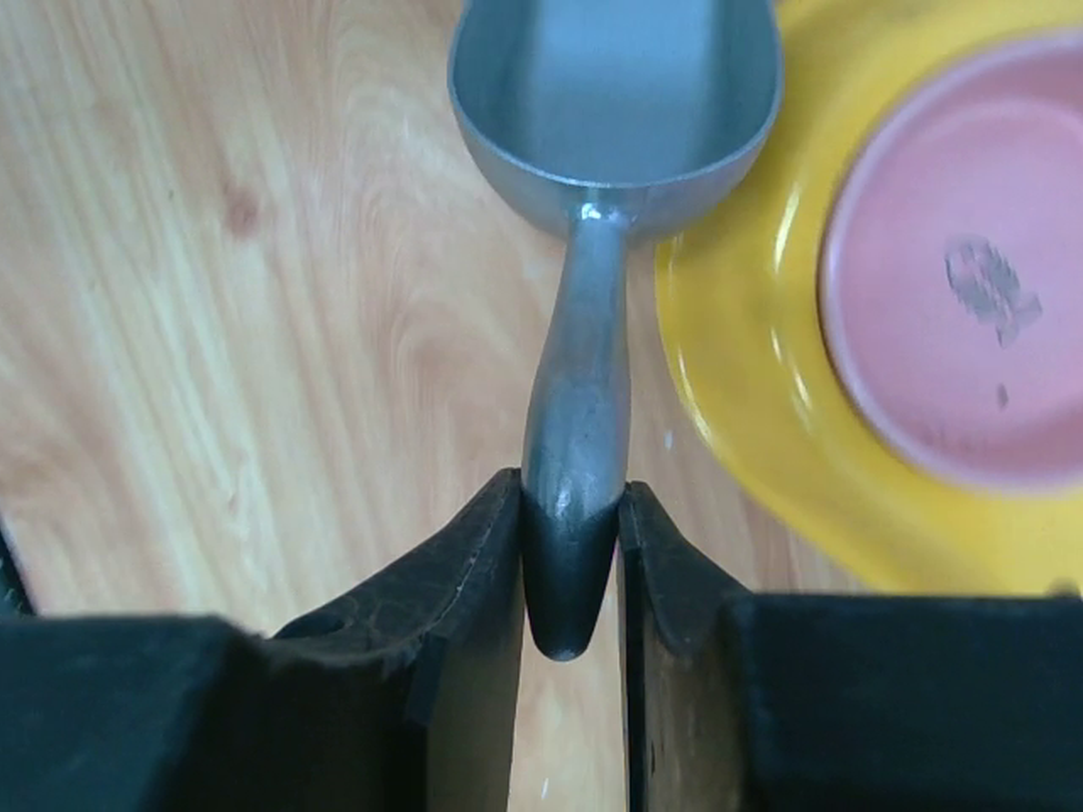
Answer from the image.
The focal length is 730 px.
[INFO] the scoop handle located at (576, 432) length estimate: 9.4 cm.
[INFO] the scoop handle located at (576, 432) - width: 1.8 cm.
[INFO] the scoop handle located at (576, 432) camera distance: 12.8 cm.
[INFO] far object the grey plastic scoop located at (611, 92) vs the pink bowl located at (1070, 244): The pink bowl.
